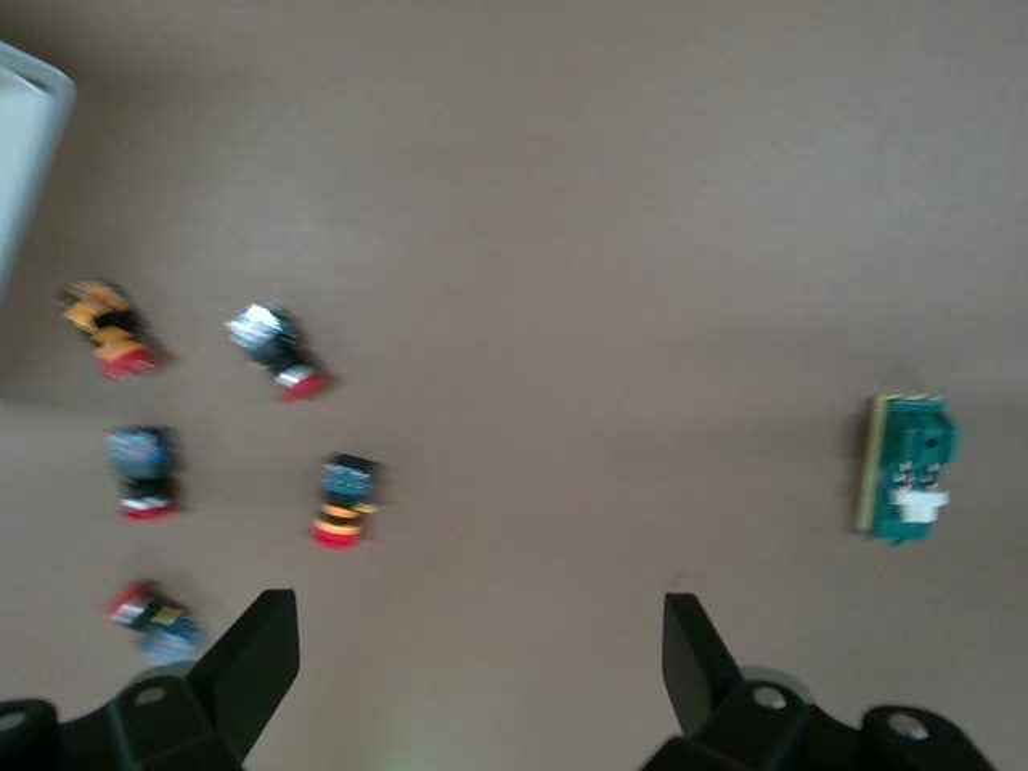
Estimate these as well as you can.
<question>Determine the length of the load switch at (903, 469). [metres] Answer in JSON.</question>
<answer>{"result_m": 0.126}</answer>
